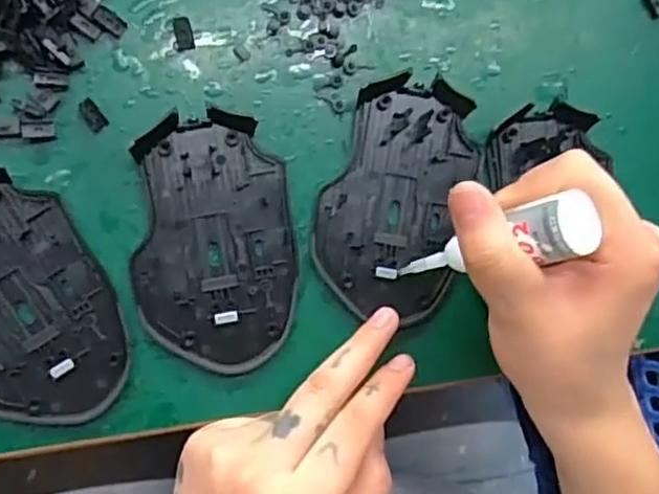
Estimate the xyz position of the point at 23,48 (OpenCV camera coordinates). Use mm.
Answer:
(-133, -86, 281)

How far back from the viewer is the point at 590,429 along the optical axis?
0.910 feet

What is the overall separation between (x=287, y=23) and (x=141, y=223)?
0.116m

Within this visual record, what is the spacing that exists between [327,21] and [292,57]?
2.4 cm

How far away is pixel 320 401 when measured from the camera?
278mm

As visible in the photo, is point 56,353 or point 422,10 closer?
point 56,353

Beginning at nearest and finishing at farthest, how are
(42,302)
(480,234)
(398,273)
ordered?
1. (480,234)
2. (42,302)
3. (398,273)

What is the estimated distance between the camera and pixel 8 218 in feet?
0.932

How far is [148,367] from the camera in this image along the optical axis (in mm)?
296

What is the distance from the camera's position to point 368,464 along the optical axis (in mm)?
288

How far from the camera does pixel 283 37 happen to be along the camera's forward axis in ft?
1.024

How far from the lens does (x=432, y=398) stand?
0.456m

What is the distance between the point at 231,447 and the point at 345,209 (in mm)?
120

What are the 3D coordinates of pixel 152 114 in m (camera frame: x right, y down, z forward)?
(-0.081, -0.060, 0.298)

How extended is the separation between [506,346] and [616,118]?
150 mm

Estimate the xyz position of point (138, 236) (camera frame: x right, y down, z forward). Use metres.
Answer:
(-0.086, -0.005, 0.295)

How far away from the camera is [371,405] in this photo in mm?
285

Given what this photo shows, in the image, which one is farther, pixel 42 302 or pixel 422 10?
pixel 422 10

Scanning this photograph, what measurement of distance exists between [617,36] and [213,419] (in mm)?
281

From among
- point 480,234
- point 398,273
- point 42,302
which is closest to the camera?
point 480,234

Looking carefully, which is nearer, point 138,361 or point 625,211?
point 625,211

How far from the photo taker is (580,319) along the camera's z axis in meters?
0.256

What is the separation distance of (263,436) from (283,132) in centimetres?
13.8
